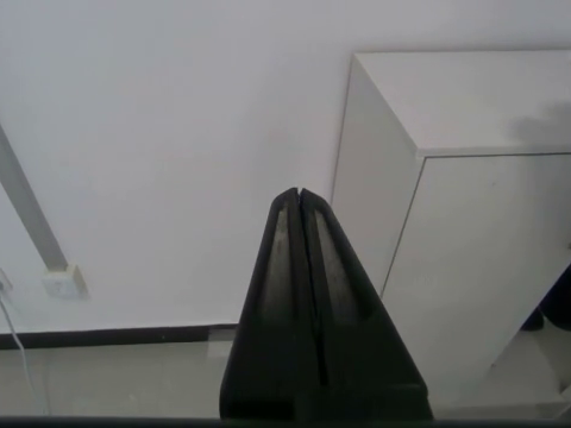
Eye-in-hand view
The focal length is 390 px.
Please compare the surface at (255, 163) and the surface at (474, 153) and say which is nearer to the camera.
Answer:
the surface at (474, 153)
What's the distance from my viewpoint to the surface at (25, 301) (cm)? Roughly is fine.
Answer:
77 centimetres
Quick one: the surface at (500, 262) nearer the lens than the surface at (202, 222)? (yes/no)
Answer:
yes
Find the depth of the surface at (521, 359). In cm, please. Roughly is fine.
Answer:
83 centimetres
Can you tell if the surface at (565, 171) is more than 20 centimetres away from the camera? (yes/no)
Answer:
yes
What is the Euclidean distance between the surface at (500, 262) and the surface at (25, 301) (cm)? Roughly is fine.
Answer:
86 centimetres
